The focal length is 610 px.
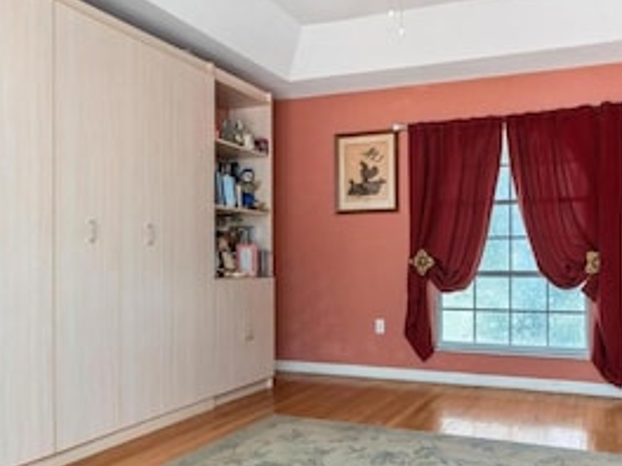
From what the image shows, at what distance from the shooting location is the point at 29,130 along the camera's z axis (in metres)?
3.00

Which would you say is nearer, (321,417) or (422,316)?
(321,417)

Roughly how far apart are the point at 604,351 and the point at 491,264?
1063mm

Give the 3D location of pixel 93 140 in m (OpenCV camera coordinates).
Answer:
(-1.15, -0.49, 3.34)

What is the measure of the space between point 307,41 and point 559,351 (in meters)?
3.14

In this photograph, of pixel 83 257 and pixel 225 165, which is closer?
pixel 83 257

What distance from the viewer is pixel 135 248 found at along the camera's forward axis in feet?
11.8

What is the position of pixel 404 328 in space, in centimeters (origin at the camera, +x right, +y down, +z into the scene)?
(79, 80, 499)

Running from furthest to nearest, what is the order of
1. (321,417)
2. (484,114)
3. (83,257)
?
(484,114) → (321,417) → (83,257)

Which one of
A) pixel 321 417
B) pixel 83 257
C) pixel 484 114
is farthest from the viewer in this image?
pixel 484 114

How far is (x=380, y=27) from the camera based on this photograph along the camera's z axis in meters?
4.65

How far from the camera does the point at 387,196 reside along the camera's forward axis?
5100 millimetres

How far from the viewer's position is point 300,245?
5.48 metres

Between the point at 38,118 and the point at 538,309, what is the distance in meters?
3.69

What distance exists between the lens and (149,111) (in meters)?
3.71

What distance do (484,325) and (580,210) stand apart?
3.93 feet

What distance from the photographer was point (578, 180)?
172 inches

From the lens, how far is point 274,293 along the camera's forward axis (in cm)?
506

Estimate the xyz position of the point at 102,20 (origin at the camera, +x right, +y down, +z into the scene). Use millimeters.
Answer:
(-1109, -1144, 3384)

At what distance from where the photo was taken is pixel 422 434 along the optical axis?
3.52 meters

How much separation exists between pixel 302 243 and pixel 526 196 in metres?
1.98

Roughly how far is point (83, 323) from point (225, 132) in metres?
2.01

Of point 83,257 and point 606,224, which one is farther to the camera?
point 606,224
